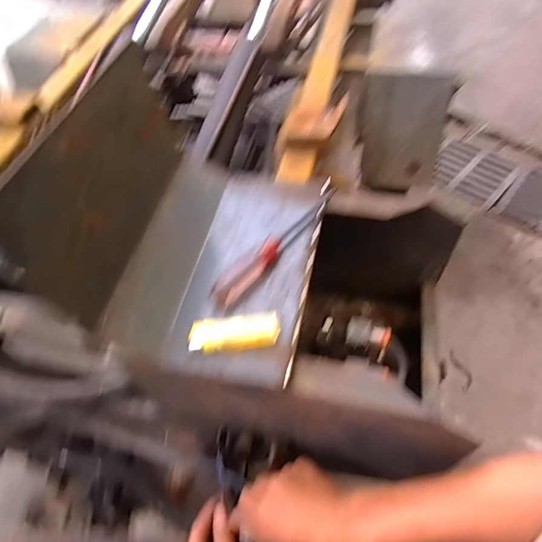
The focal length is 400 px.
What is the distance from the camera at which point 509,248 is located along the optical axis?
1.850 m

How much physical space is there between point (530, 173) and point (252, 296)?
7.450 feet

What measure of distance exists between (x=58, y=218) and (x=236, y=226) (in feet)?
0.633

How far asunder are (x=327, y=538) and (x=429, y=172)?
131.7cm

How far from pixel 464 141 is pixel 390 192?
3.979 feet

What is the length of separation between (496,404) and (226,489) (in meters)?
1.302

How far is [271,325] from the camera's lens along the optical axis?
361mm

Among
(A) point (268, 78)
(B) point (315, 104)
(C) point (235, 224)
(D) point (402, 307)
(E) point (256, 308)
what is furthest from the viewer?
(A) point (268, 78)

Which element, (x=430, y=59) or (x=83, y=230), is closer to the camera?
(x=83, y=230)

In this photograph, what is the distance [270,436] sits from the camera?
511 mm

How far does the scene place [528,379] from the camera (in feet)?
4.854

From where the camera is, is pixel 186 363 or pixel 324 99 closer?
pixel 186 363

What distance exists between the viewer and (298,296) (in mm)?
392

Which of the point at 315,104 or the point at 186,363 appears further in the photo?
the point at 315,104

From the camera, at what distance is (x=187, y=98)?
1519mm

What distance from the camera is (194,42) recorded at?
174.0cm

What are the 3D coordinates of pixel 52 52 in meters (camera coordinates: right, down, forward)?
(-0.895, -0.893, 1.644)

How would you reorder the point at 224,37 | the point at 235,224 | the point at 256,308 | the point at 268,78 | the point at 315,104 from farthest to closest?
the point at 224,37 > the point at 268,78 > the point at 315,104 > the point at 235,224 > the point at 256,308

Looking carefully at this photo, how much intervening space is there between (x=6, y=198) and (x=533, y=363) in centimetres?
174.7

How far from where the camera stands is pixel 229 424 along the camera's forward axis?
523mm

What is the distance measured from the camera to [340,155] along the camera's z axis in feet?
4.458

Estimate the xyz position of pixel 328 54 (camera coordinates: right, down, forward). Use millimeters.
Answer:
(195, -737, 1368)

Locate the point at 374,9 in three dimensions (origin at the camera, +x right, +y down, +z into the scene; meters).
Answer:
(0.395, -0.993, 1.528)
